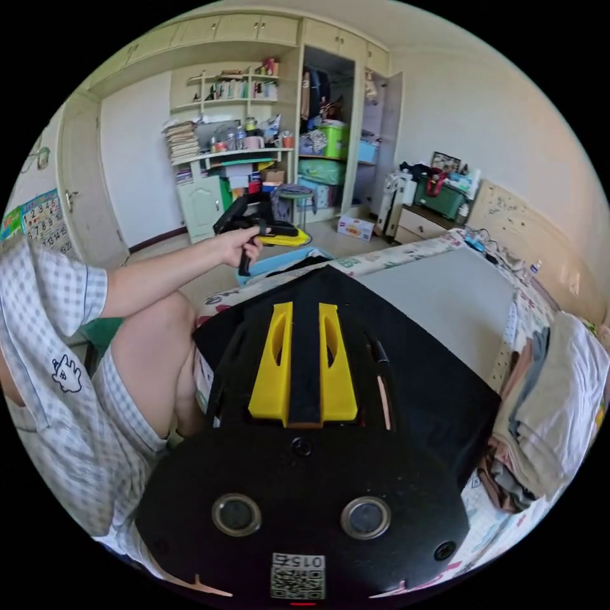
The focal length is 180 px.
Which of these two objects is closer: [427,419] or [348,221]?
[427,419]

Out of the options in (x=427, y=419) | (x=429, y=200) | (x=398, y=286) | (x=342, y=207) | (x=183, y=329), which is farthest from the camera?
(x=342, y=207)

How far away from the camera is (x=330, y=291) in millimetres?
704

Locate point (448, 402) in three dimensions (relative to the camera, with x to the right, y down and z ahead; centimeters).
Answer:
(43.1, 27.9, 40.5)

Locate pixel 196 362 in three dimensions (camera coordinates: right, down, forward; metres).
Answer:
(-0.375, 0.174, 0.528)

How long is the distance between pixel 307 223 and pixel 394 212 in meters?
1.673

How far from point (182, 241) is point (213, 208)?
42.01 inches

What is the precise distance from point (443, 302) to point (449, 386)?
0.486 meters

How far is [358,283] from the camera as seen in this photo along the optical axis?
2.484 feet

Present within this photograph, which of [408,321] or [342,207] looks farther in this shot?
[342,207]

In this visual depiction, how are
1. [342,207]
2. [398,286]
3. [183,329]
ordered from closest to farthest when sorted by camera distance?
1. [183,329]
2. [398,286]
3. [342,207]

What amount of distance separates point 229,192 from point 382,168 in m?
3.193

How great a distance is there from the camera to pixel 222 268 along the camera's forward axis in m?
2.208

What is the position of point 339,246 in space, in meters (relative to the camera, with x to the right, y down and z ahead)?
(0.508, -1.017, 2.736)

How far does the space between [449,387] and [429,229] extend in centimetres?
253.1

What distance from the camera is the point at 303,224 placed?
3055 millimetres

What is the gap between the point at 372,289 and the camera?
781 millimetres

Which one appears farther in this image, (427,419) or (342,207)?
(342,207)

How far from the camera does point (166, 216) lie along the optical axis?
269.8 cm

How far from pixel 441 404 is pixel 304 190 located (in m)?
2.656

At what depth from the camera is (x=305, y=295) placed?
0.677m

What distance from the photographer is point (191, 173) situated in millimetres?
1977

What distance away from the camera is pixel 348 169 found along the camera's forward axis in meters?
2.671
